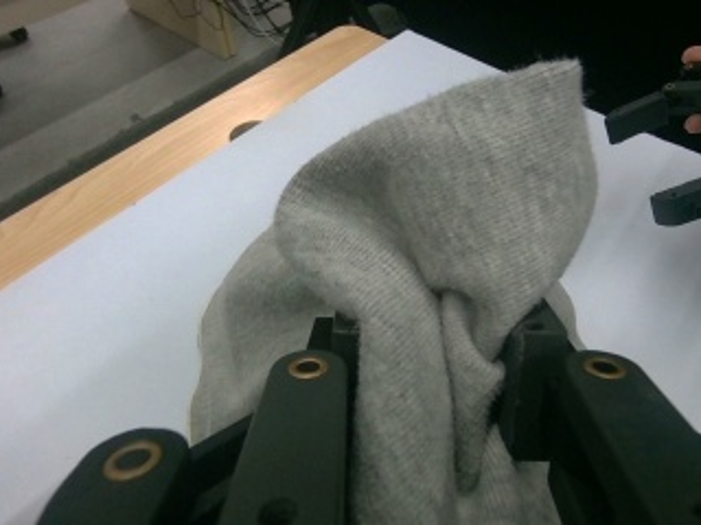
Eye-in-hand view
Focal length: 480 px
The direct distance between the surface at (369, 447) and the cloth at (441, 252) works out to 3.4 cm.
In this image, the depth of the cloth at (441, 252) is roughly 8.2 cm.
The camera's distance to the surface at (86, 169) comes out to 143.6 cm.
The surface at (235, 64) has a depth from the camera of 172.0 cm.
